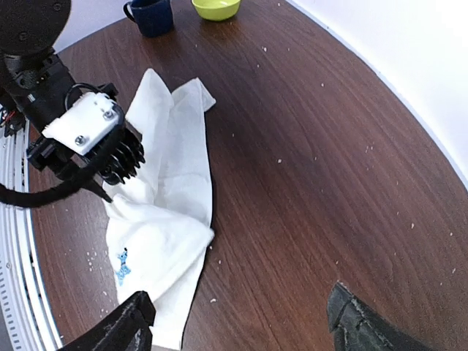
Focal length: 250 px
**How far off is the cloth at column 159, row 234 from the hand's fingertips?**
22.0 cm from the fingertips.

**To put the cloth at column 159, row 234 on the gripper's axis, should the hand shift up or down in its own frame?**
Move the gripper down.

